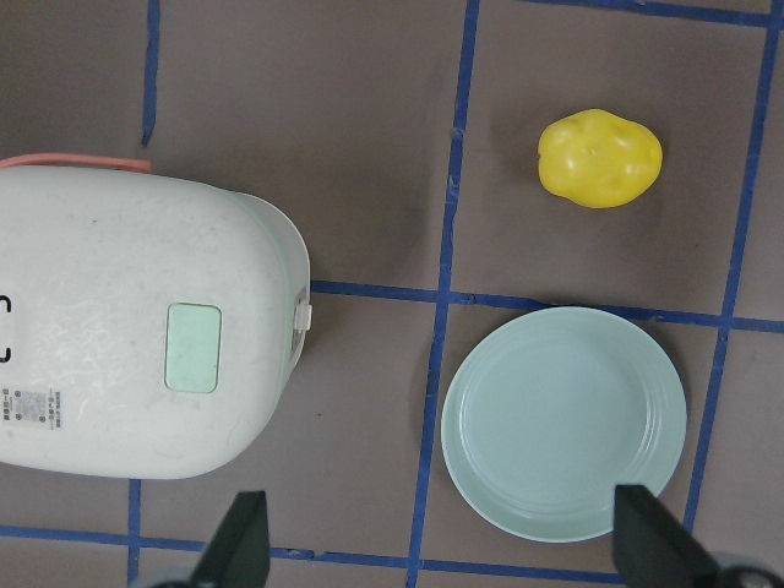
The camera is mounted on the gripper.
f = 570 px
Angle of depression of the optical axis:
82 deg
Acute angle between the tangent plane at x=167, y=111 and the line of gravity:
90 deg
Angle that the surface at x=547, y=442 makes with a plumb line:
89 deg
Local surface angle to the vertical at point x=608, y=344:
70 deg
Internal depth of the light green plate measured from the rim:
1.3 centimetres
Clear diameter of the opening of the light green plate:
18.5 centimetres
